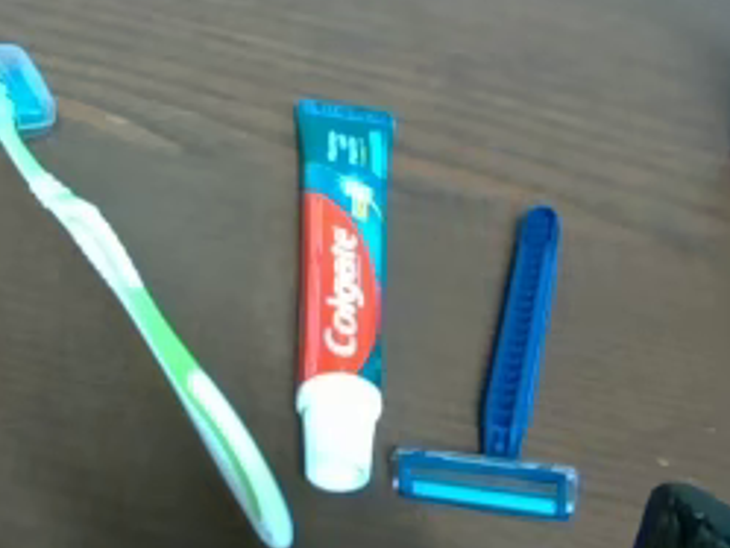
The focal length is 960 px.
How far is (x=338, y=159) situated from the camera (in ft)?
1.010

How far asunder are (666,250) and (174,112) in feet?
0.560

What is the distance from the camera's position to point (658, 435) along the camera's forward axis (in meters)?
0.292

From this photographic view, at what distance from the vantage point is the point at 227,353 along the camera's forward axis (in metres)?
0.269

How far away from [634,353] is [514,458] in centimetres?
6.3

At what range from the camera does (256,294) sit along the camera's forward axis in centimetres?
28.5

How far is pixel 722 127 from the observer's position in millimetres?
395

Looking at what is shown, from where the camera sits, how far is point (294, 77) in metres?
0.353

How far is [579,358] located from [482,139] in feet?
0.307

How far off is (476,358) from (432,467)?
0.045 m

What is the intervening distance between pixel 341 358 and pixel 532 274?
0.265ft

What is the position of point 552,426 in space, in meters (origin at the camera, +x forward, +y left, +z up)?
(0.284, -0.049, -0.042)

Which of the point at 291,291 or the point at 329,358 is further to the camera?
the point at 291,291

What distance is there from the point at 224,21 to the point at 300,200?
105 mm

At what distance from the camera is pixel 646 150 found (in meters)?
0.374

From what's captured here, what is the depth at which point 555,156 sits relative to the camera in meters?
0.359

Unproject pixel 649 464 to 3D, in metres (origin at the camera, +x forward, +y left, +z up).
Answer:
(0.284, -0.074, -0.051)

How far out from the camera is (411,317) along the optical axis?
29.5 cm

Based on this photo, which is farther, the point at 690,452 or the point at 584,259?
the point at 584,259

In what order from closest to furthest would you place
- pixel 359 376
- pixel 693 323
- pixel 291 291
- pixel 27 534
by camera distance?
pixel 27 534, pixel 359 376, pixel 291 291, pixel 693 323

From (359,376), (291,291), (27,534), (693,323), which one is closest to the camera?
(27,534)

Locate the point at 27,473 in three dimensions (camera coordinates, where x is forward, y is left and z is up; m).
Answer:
(0.230, 0.084, -0.050)

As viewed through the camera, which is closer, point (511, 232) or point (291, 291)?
point (291, 291)
